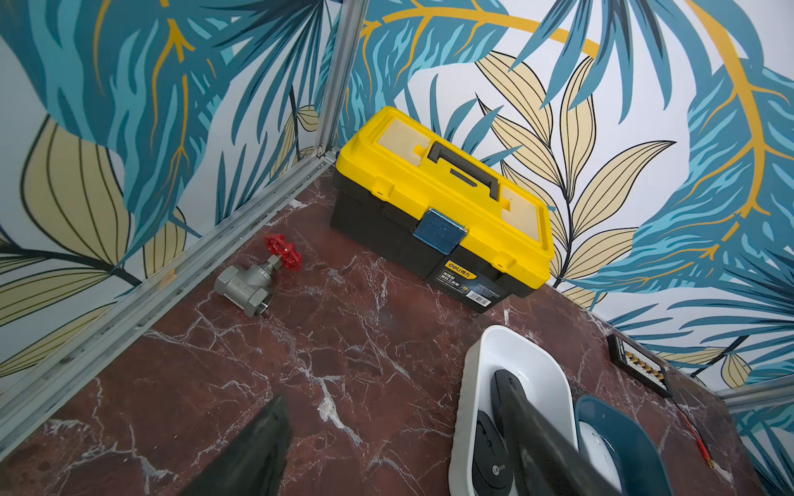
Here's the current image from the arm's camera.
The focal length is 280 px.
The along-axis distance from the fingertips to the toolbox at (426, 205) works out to 32 centimetres.
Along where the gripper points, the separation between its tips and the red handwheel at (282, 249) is 29 centimetres.
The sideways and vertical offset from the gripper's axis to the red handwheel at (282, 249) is 16 centimetres left and 9 centimetres down.
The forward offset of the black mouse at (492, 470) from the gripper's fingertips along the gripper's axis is 13 centimetres.
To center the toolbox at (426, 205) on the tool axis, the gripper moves 4 centimetres right and 4 centimetres down.
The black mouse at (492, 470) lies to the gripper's right.
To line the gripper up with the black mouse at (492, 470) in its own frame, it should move 12 centimetres right and 31 centimetres down.
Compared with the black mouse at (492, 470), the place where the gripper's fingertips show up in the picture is higher.
